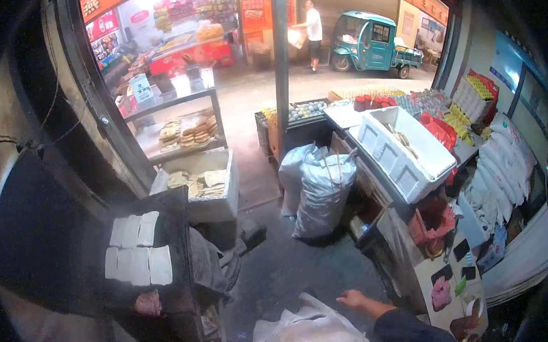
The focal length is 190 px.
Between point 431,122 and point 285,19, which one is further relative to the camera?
point 431,122

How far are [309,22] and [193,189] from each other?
10.546 ft

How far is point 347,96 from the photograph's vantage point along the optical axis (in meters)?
1.785

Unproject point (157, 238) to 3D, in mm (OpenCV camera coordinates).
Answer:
(-515, 295, 702)

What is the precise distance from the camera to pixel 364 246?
1.240 metres

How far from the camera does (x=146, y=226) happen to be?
73.9 centimetres

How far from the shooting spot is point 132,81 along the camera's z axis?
84.7cm

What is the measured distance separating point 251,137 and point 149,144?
4.091 feet

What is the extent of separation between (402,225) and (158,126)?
5.763ft

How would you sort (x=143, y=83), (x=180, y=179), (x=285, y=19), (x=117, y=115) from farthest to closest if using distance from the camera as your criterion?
1. (x=180, y=179)
2. (x=143, y=83)
3. (x=117, y=115)
4. (x=285, y=19)

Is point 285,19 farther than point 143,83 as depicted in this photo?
No

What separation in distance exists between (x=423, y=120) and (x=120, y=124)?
5.740 feet

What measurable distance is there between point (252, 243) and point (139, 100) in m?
1.272

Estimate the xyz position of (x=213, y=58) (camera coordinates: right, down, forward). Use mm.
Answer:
(-1130, -2165, 3094)

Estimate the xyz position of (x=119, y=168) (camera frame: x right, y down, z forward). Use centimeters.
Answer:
(-83.2, -2.6, 79.7)

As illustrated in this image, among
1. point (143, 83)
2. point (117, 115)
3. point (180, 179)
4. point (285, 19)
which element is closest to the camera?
point (285, 19)

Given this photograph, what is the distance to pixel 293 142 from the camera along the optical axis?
1.288 m

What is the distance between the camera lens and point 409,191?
27.90 inches

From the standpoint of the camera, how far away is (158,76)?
3.034ft

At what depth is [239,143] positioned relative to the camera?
2118 mm

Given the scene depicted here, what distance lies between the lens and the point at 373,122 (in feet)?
2.793

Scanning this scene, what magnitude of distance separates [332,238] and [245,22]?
12.021ft
